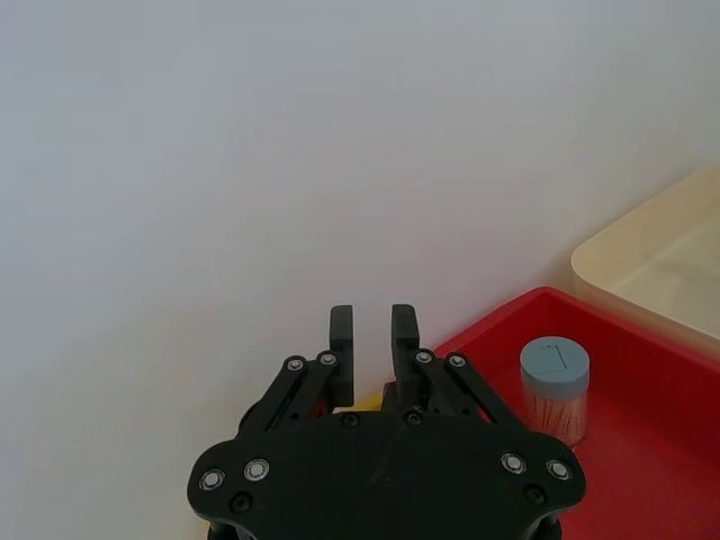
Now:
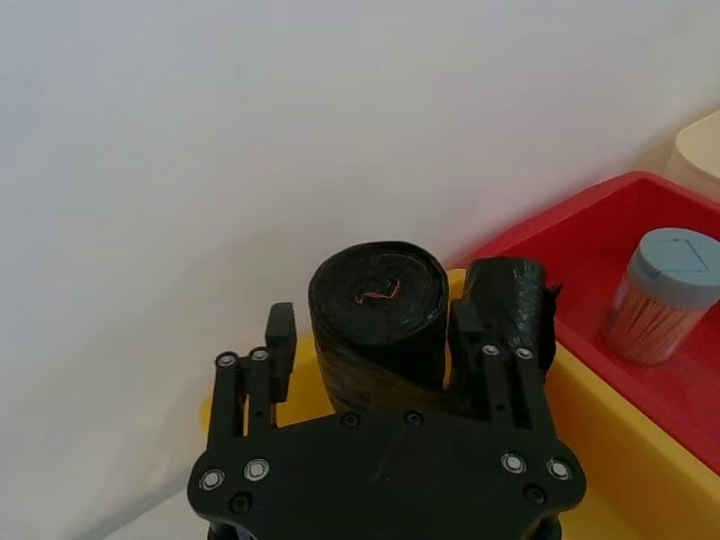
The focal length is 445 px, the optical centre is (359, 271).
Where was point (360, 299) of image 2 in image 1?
hidden
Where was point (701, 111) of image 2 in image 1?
[599, 226]
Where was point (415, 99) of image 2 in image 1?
[323, 285]
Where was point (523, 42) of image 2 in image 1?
[397, 231]
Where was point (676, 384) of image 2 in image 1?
[585, 463]
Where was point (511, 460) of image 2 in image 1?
on the gripper
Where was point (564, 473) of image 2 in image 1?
on the gripper
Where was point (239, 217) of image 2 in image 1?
[213, 378]
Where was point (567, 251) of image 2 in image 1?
[494, 358]
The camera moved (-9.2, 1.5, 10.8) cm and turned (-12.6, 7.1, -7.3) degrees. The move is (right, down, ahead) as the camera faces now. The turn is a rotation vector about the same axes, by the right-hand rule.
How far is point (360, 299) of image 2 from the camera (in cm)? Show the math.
Match in image 1: hidden, so can't triangulate
Estimated depth ≈ 15.4 cm
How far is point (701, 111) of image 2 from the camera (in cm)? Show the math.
Match in image 1: (599, 226)
Lens distortion: small
With the camera's turn undone = (599, 226) rotated by (12.6, -7.1, 7.3) degrees = (549, 157)
Parallax in x = 549 - 701 = -152 px
Pixels from centre = 549 - 359 = 190 px
Depth = (focal length · move right - pixels from centre · move ahead) / parallax = (445 · (-9.2) - 190 · 10.8) / (-152) = (-4094 - 2052) / (-152) = -6146 / (-152) = 40.4 cm
